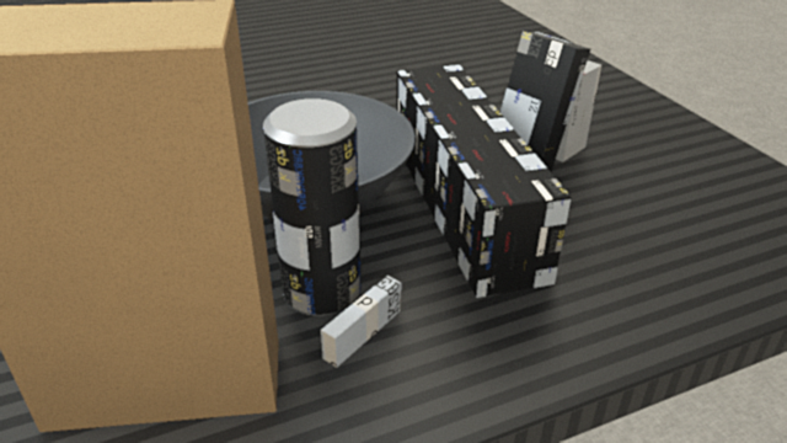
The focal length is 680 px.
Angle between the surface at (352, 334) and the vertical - 1 degree
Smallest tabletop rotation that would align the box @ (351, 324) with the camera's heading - 38 degrees
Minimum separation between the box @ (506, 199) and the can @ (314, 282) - 2.9 inches
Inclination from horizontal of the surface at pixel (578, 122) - 90 degrees
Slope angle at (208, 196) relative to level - 90 degrees
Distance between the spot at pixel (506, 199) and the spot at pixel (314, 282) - 5.1 inches
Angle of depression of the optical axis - 36 degrees
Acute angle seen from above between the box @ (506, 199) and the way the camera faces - 15 degrees
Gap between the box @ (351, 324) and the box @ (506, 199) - 2.1 inches
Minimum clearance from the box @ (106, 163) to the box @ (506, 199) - 5.3 inches
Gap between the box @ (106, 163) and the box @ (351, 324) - 1.1 inches
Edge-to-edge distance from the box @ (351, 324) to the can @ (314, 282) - 0.6 inches
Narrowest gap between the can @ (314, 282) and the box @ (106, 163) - 1.0 inches
